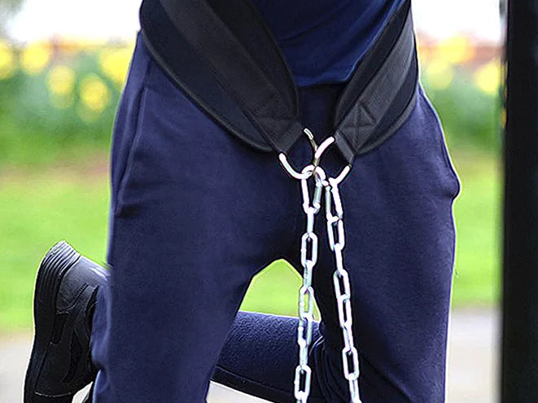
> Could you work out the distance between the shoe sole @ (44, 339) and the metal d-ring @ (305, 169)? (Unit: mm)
589mm.
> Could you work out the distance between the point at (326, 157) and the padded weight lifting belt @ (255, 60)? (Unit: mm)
144mm.
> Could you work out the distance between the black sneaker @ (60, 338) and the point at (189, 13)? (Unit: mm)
580mm.
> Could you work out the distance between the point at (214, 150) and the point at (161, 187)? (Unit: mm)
77mm.
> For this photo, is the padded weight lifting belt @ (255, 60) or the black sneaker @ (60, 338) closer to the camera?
The padded weight lifting belt.
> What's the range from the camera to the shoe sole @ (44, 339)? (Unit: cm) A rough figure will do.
272cm.
